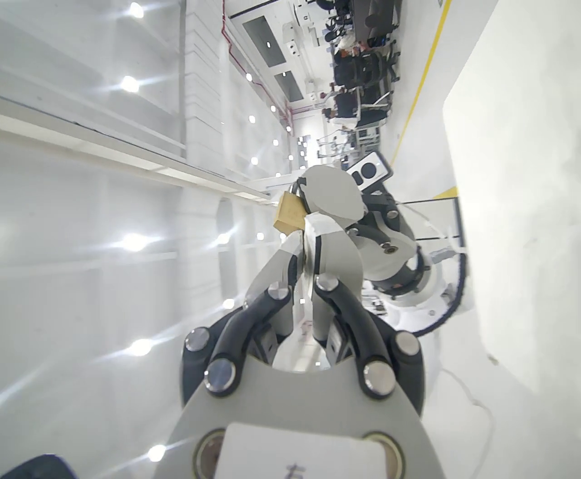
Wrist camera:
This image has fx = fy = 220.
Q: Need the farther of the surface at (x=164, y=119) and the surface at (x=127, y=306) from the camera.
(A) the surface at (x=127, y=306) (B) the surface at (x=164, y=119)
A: (B)
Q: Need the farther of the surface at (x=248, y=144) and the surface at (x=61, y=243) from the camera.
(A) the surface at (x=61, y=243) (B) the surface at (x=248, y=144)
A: (B)
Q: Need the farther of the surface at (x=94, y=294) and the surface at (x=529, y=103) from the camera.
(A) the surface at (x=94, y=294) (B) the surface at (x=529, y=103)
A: (A)
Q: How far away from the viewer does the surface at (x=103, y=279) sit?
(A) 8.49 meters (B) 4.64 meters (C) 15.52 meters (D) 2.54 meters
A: (D)
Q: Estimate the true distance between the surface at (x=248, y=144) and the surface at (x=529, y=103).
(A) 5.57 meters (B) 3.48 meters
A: (A)
